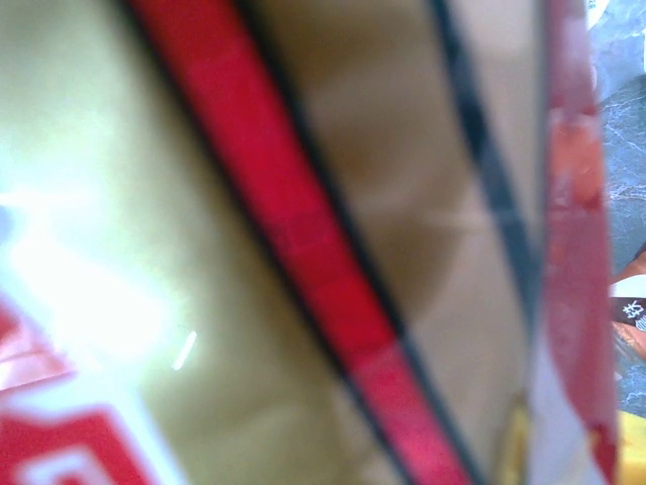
Let me know the depth of the point at (622, 133). Reply in plain English.
Along the camera's viewing axis, the point at (622, 133) is 21.3 centimetres out.
Let me know the depth of the point at (78, 231). Reply in plain English.
Along the camera's viewing axis, the point at (78, 231) is 9.3 centimetres out.
Let me know the depth of the point at (97, 184). Reply in plain English.
Along the camera's viewing axis, the point at (97, 184) is 9.4 centimetres out.
Let me know the depth of the point at (621, 244). Reply in plain English.
Along the camera's viewing axis, the point at (621, 244) is 19.6 centimetres out.
